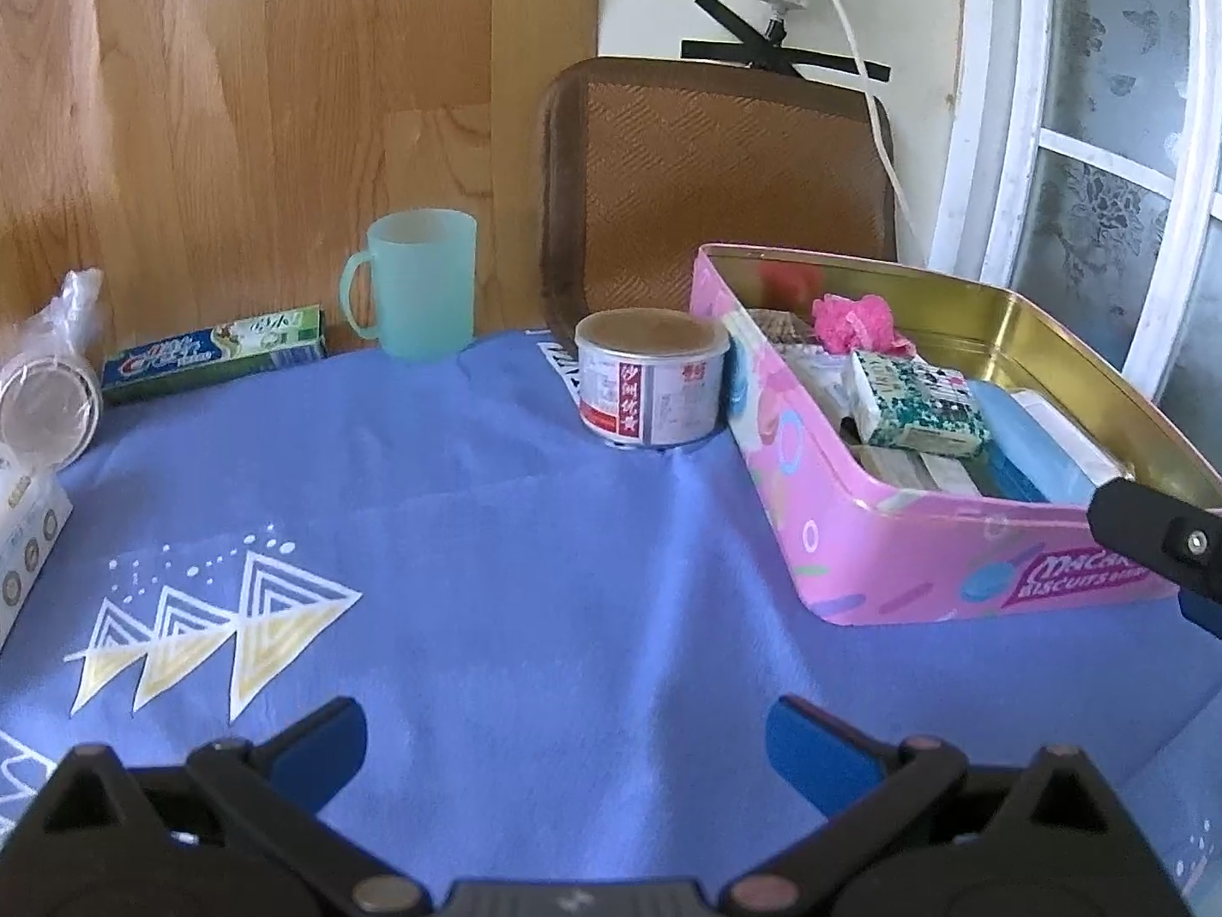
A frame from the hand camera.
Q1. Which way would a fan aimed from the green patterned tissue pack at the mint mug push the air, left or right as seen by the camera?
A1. Left

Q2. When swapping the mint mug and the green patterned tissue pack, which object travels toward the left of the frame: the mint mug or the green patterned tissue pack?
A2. The green patterned tissue pack

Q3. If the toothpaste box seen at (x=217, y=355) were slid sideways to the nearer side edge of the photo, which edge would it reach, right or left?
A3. Left

